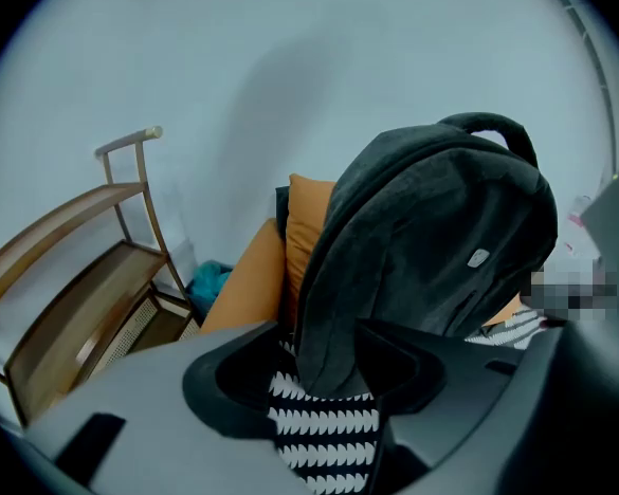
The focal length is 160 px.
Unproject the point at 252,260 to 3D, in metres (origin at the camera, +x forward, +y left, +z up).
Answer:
(0.324, 0.119, -0.028)

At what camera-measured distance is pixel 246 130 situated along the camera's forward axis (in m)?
0.387

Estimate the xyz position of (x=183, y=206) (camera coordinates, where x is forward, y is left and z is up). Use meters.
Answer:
(0.521, 0.491, 0.153)

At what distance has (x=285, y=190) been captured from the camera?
0.441 meters

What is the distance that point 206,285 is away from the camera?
53.8cm

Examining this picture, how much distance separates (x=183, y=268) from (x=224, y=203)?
0.357m

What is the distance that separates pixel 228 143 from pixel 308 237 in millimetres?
392

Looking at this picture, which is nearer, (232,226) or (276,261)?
(276,261)

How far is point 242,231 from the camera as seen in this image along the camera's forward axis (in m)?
0.570

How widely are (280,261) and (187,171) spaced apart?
18.72 inches

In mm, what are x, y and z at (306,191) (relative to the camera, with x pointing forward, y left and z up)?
(344, 7, 124)

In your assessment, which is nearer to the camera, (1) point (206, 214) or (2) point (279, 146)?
(2) point (279, 146)

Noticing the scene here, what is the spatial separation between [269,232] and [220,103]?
422mm

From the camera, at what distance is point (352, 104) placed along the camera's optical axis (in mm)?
338

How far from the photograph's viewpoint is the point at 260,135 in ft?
1.302

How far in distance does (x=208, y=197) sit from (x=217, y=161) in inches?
5.26

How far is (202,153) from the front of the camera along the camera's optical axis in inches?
16.52

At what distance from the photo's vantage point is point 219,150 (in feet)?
1.369

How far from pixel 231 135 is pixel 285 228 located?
334mm

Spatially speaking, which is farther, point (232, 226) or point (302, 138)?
point (232, 226)

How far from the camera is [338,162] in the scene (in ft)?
1.427
